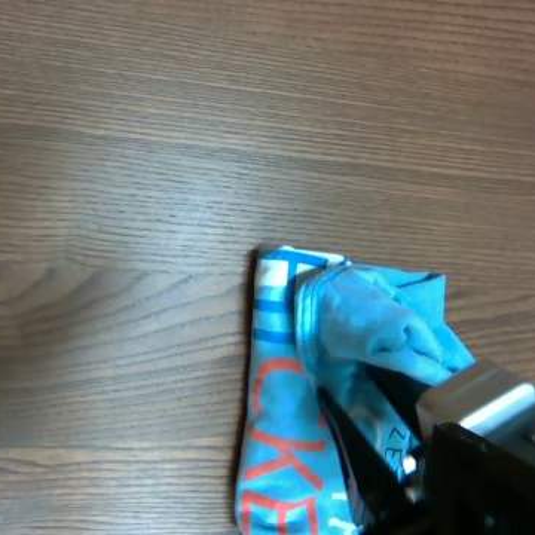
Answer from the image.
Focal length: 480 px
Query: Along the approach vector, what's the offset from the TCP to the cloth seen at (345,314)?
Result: 19.1 centimeters
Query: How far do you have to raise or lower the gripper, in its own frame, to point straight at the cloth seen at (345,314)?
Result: Down 8.8 centimeters
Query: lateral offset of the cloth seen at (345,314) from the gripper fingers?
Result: Right 9.2 centimeters
